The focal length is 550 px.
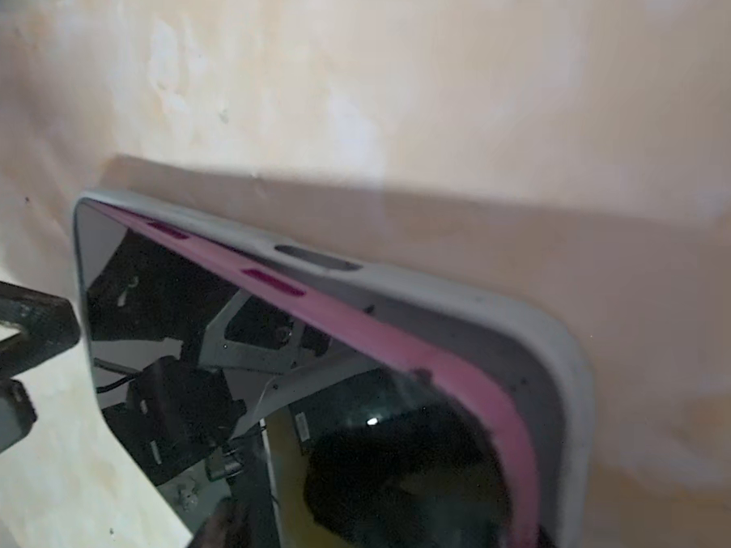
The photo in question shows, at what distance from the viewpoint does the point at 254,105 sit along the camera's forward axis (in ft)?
0.384

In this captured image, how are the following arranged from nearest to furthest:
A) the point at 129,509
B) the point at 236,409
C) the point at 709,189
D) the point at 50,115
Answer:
1. the point at 709,189
2. the point at 236,409
3. the point at 50,115
4. the point at 129,509

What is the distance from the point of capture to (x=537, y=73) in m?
0.079

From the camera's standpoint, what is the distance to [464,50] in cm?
8.5

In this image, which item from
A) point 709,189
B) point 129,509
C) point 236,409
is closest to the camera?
point 709,189

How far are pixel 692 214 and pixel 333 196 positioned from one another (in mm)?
63

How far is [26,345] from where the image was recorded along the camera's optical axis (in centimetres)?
17.3

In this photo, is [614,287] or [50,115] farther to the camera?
[50,115]

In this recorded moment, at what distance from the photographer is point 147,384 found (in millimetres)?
137

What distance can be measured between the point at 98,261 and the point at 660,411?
0.138 m

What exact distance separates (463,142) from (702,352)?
45mm

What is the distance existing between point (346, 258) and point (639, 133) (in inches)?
2.30

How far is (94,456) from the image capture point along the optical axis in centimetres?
21.8

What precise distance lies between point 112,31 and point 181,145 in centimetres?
4.0

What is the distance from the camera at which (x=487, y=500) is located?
74 mm

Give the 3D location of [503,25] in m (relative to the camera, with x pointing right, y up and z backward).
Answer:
(0.021, 0.036, -0.080)

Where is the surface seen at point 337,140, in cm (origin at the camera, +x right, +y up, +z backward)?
(-0.6, 2.5, -10.5)

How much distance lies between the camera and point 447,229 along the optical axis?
9.5 cm

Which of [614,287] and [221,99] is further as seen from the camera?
[221,99]

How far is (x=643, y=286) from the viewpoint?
3.10 inches

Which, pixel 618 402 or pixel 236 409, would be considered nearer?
pixel 618 402

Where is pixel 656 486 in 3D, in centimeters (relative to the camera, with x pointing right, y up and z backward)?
(4.3, -2.9, -8.5)

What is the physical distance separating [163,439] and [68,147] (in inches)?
3.89
